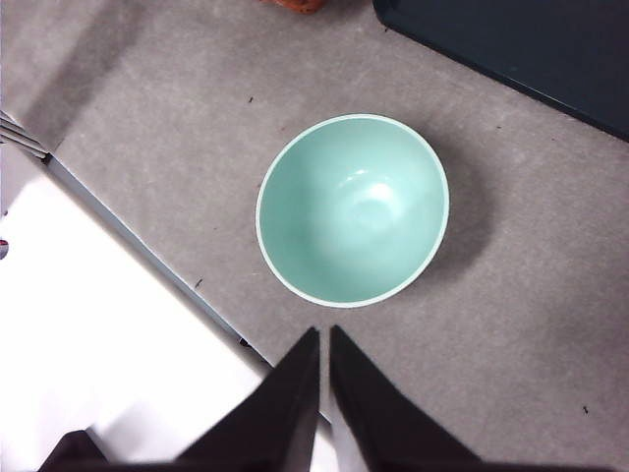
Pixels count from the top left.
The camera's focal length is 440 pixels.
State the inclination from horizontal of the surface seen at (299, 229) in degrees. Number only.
53
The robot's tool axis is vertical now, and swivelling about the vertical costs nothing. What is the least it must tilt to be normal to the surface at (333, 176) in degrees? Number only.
55
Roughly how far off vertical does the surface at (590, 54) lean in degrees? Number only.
88
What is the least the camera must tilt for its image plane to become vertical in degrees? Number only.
66
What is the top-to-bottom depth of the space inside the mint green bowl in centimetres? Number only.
5
